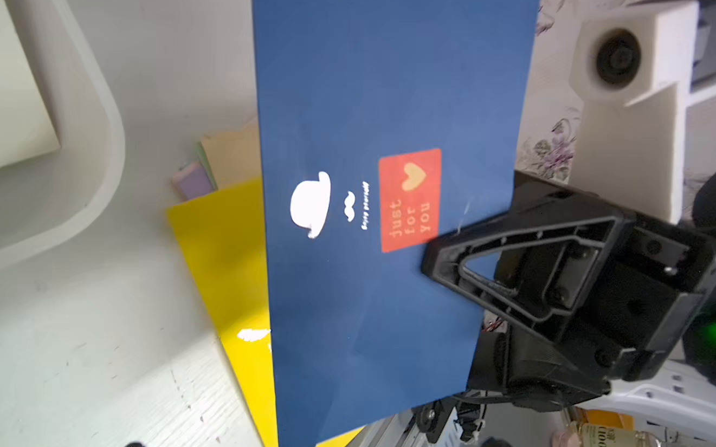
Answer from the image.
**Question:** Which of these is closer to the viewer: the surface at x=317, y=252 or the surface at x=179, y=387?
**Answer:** The surface at x=317, y=252.

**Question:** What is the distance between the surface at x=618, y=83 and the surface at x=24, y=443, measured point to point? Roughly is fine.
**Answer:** Around 31 centimetres.

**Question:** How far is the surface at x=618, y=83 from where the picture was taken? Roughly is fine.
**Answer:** Around 17 centimetres.

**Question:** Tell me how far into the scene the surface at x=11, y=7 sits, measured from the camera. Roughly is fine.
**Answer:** Around 16 centimetres.

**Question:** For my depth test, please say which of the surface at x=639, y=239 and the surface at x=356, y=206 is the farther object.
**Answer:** The surface at x=639, y=239.

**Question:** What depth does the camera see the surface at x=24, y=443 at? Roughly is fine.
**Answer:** Around 15 centimetres.

